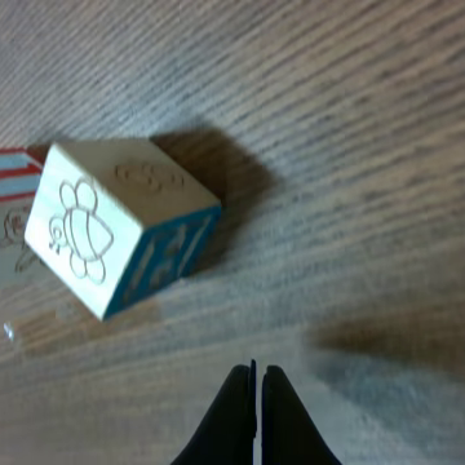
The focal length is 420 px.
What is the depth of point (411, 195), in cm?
8.7
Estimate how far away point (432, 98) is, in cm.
8.1
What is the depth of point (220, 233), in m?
0.112
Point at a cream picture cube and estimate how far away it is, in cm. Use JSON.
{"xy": [125, 213], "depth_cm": 8.5}
